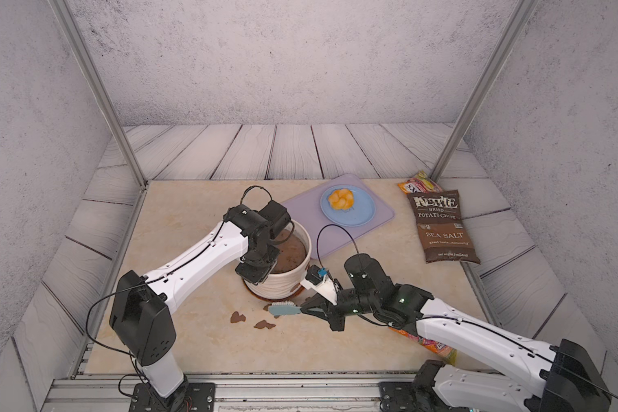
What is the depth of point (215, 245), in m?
0.523
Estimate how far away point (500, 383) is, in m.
0.526
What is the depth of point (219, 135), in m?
1.116
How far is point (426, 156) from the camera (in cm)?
118.8
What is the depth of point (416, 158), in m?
1.198
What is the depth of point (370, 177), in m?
1.265
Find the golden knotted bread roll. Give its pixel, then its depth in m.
(341, 199), 1.123 m
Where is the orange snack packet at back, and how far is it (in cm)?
(420, 182), 118.0 cm
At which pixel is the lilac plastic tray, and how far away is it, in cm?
(381, 213), 111.9 cm
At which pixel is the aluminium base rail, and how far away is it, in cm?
(500, 397), 50.9 cm
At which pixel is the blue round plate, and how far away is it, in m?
(362, 211), 1.126 m
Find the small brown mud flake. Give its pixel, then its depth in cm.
(262, 323), 87.1 cm
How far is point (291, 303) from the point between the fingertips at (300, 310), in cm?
3.3
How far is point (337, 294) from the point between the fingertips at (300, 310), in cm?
11.3
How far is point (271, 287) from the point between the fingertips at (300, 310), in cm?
12.7
